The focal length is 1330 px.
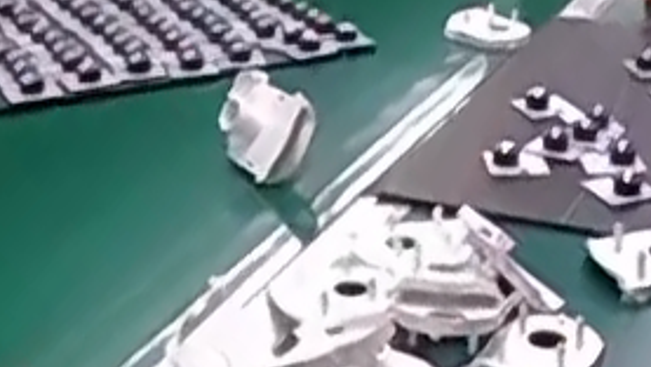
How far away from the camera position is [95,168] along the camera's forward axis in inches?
43.11

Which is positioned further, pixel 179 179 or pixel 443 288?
pixel 179 179

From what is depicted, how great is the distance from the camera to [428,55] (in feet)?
5.85

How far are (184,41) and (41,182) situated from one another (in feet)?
0.72

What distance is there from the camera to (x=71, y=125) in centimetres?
112.1

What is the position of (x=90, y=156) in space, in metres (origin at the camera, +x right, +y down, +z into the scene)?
(-0.187, -0.022, 1.099)

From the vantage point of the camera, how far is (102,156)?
109.5cm

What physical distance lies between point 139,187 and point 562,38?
0.41m

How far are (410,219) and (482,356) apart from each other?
17.4 centimetres

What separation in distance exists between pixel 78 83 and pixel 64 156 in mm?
93

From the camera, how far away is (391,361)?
738 millimetres

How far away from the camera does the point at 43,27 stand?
127.8 centimetres

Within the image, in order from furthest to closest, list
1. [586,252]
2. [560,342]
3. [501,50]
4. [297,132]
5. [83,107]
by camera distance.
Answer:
1. [501,50]
2. [83,107]
3. [297,132]
4. [586,252]
5. [560,342]

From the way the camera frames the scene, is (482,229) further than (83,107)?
No

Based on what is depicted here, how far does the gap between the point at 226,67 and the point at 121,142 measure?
142 millimetres

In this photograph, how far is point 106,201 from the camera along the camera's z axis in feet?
3.55

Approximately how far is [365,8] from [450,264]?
105.8cm

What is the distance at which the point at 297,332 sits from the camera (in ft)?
2.58

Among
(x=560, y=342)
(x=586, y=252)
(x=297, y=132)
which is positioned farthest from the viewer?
(x=297, y=132)

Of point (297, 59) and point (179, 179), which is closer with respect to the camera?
point (179, 179)

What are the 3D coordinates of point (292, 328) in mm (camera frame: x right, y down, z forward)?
(-19, 84, 786)

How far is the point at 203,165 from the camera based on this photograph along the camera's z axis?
1.07 meters

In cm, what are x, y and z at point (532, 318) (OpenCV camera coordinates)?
(12.2, 8.0, 78.3)
